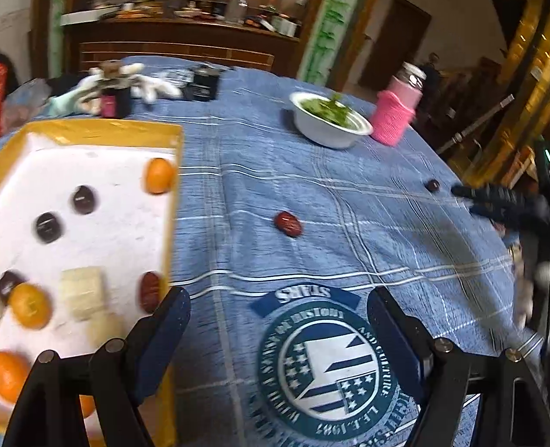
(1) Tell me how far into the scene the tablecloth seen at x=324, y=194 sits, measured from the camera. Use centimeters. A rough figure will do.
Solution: Approximately 33 centimeters
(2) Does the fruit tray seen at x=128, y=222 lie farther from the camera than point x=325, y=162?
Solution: No
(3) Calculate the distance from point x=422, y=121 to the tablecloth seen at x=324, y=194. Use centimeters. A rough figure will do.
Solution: Approximately 345 centimeters
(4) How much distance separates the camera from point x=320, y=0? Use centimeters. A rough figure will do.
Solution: Approximately 91 centimeters
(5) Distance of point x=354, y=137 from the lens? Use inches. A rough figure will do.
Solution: Approximately 16 inches
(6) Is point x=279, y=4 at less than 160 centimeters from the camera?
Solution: Yes
